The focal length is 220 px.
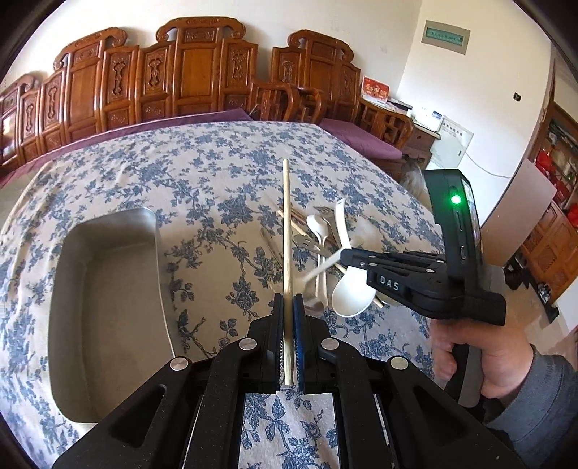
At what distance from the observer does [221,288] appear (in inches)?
8.75

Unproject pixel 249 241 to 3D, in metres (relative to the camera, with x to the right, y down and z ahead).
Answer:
(-0.049, -0.005, 0.276)

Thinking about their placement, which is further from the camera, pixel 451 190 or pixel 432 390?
pixel 451 190

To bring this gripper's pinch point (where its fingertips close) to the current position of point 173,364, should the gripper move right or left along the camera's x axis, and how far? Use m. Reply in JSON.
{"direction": "left", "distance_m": 0.041}

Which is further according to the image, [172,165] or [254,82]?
[254,82]

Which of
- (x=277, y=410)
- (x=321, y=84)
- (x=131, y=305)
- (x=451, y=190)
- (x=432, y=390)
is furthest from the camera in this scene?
(x=321, y=84)

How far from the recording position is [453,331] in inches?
4.79

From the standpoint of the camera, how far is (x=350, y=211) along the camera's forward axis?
36.6 centimetres

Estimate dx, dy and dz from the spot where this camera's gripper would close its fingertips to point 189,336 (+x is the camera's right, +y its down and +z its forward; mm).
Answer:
(-91, 49, 48)

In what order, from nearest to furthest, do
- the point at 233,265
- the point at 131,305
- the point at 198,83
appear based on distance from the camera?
the point at 131,305 < the point at 233,265 < the point at 198,83

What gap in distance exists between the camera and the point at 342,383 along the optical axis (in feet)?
0.199

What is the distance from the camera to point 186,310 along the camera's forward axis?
0.641 ft

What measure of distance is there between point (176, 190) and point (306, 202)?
21.8 centimetres

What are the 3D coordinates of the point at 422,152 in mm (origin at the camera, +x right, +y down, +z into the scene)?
(1057, -733, 1414)

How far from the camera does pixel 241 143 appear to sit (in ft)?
1.629

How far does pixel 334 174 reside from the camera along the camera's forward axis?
1.498 feet

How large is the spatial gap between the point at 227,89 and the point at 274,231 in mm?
1182

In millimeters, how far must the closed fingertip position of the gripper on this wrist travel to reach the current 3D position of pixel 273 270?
123

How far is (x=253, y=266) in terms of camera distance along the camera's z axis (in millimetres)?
249

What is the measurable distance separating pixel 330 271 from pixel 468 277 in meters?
0.169

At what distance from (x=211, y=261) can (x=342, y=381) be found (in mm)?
212

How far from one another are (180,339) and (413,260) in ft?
0.780

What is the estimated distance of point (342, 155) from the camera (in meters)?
0.561

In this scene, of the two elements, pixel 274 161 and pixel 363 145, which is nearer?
pixel 274 161

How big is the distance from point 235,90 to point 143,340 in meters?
1.336

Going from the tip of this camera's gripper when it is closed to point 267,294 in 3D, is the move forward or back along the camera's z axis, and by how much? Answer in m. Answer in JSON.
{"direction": "forward", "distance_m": 0.096}

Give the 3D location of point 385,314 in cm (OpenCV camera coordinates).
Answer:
(11.4, 8.2, 23.5)
